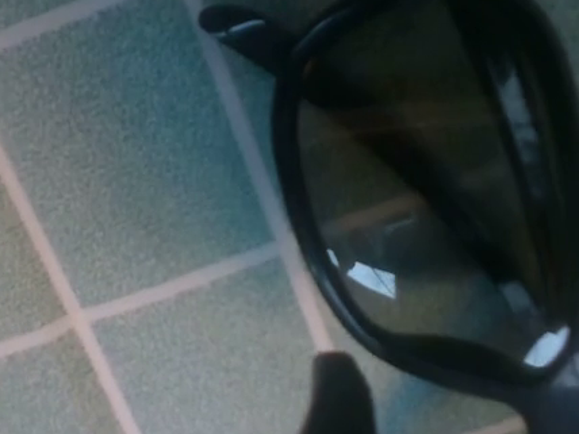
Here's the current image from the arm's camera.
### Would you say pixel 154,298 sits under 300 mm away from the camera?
yes

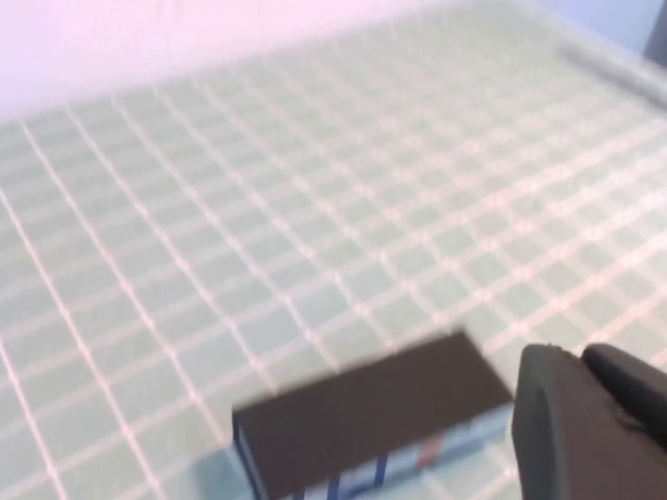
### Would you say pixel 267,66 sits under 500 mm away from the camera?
no

